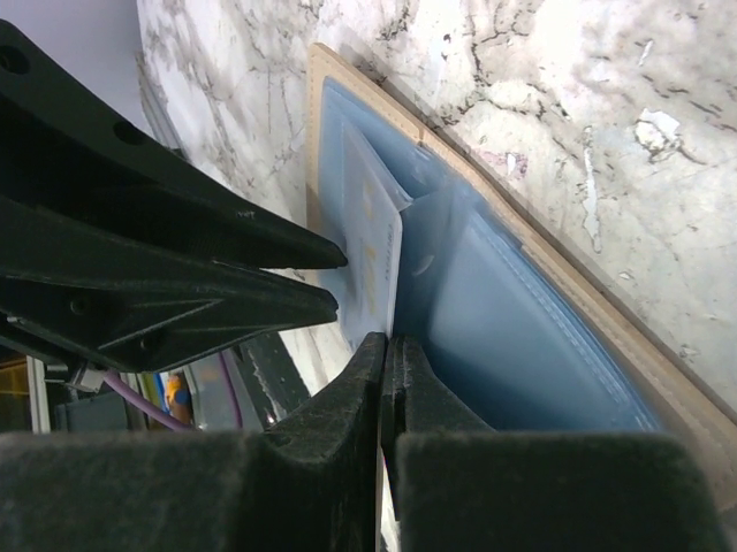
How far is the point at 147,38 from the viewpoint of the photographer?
51.6 cm

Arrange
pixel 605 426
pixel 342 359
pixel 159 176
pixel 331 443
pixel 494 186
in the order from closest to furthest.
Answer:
pixel 331 443
pixel 605 426
pixel 494 186
pixel 159 176
pixel 342 359

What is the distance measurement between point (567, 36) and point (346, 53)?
9.3 cm

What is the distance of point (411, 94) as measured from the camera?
138 mm

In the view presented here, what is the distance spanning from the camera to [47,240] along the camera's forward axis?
0.14 metres

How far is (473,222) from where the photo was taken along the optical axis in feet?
0.38

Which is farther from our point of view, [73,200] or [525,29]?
[73,200]

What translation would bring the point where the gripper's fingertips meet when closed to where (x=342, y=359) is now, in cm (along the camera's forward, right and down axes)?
(8.0, -1.9, 1.9)

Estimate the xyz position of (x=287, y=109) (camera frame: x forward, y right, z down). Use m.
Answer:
(0.226, -0.035, -0.074)

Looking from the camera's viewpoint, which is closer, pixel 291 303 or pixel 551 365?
pixel 551 365

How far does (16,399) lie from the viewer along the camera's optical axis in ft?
7.56

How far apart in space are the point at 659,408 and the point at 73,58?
0.68 m

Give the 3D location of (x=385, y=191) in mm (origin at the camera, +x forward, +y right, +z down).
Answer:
(138, 5, -23)

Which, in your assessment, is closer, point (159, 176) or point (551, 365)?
point (551, 365)

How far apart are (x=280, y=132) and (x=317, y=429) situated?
0.613 feet

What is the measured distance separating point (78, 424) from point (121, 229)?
2358mm

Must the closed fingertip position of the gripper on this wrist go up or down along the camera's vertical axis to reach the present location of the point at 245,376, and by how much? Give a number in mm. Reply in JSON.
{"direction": "down", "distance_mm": 64}

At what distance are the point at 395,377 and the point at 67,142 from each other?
0.12 meters

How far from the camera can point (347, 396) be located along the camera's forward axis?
0.307 feet

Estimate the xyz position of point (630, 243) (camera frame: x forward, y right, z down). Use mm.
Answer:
(87, 48, -6)

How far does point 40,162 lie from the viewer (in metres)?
0.16

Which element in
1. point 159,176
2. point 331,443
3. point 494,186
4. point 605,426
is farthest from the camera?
point 159,176

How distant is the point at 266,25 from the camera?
0.743 ft

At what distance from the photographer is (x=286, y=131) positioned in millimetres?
231

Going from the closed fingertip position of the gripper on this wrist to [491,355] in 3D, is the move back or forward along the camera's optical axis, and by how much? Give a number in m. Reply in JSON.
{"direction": "back", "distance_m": 0.030}

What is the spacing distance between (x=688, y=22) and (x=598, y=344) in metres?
0.06

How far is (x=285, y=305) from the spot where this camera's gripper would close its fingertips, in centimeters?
4.0
